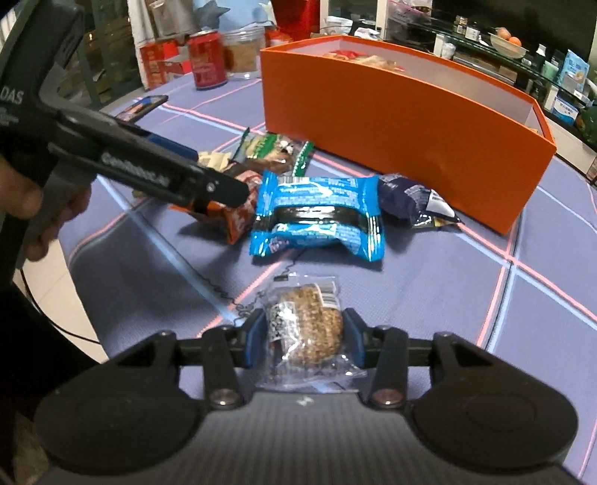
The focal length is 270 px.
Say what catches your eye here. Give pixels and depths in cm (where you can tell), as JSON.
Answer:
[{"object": "blue packet", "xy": [317, 213], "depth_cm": 18.8}, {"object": "orange box", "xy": [392, 123], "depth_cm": 21.3}, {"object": "clear-wrapped oat cookie", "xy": [310, 328]}, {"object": "brown packet", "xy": [239, 220], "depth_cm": 19.9}, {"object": "phone", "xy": [142, 106], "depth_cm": 39.4}]

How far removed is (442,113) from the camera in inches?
7.00

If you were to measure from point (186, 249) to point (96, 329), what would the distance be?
0.334 ft

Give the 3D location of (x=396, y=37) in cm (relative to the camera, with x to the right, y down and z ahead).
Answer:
(55.0, -132.0, 130.7)

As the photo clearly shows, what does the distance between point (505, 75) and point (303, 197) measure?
5.082ft

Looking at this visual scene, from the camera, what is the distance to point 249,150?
0.254 metres

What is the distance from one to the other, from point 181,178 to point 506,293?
0.791 ft

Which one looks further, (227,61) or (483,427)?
(227,61)

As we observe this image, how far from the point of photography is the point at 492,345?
0.511 feet

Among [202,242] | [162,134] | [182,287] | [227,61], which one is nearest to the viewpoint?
[182,287]

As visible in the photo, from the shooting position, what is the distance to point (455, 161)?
0.654ft

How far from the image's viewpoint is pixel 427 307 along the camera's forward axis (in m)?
0.177

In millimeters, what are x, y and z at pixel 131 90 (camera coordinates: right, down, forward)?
(-1605, -1425, 1837)

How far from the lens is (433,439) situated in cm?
4.2

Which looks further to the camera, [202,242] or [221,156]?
[221,156]

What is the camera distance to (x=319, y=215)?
7.38 inches

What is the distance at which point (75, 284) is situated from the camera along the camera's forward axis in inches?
7.22

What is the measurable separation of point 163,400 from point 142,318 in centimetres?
14.7
